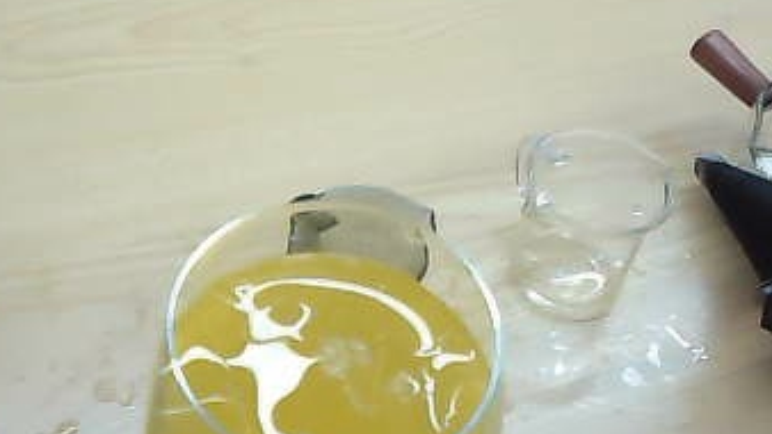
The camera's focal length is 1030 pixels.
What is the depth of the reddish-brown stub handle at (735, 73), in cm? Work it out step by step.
Real size ~ 4.1 cm
Opposite edges: (700, 37), (759, 97)
Apparent size = sqrt((759 - 700)**2 + (97 - 37)**2) = 84 px
Depth = focal length * real size / apparent size = 1030 * 4.1 / 84 = 50.3 cm
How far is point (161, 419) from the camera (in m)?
0.210
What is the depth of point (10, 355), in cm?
42.1
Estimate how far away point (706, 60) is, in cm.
51.6
